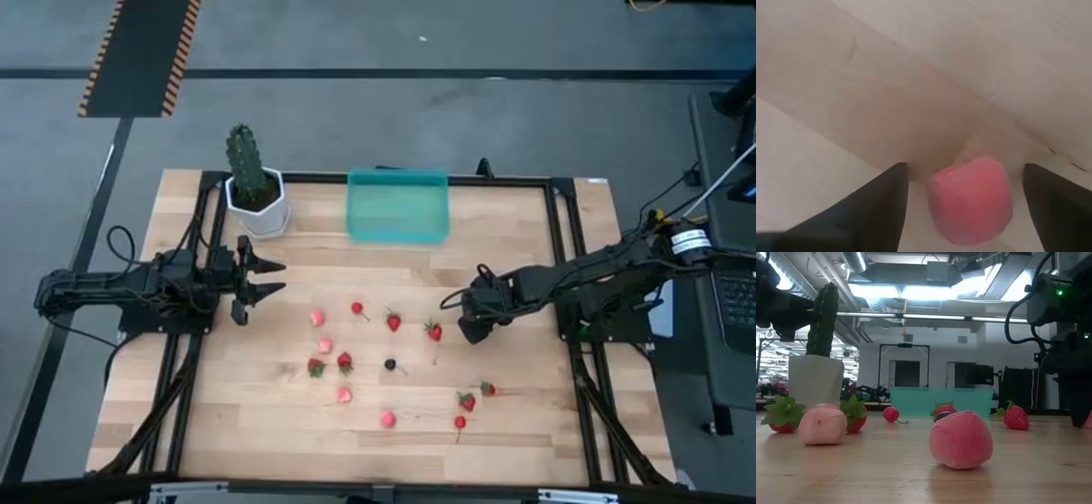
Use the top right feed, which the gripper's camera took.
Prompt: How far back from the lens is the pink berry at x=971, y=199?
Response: About 0.116 m.

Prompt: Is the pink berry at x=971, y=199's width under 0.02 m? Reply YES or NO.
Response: NO.

